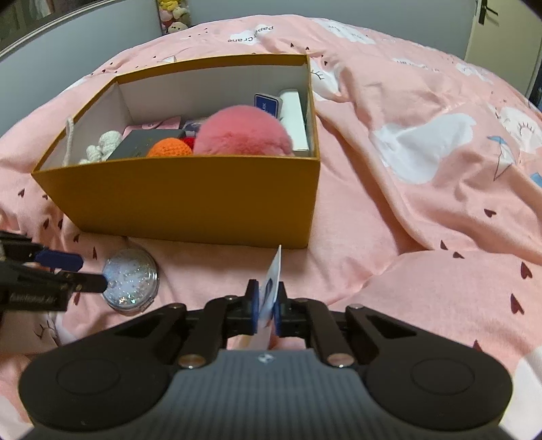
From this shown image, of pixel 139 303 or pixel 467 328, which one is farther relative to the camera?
pixel 139 303

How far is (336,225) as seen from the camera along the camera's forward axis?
24.9 centimetres

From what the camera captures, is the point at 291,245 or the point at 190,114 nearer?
the point at 291,245

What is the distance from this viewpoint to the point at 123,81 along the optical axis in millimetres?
305

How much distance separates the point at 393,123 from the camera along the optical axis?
1.006 ft

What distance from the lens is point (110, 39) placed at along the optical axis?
1158 millimetres

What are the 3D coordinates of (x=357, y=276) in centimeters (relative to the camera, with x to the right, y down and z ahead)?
(8.2, 4.4, 21.8)

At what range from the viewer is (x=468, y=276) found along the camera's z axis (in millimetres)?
128

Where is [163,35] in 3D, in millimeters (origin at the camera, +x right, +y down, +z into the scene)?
(-933, -1729, 1639)

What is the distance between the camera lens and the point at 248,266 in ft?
0.783

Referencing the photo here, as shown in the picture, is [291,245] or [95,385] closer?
[95,385]

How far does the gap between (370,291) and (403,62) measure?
790mm

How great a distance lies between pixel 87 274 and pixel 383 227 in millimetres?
286

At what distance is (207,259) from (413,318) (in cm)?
19.3

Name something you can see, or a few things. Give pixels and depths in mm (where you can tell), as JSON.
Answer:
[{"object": "pink bedspread", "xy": [423, 210], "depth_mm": 219}, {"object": "white cream tube", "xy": [271, 298]}]

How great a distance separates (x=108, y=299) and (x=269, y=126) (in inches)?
9.24

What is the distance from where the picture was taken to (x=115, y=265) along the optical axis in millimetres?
247

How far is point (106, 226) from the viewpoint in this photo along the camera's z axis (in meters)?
0.257
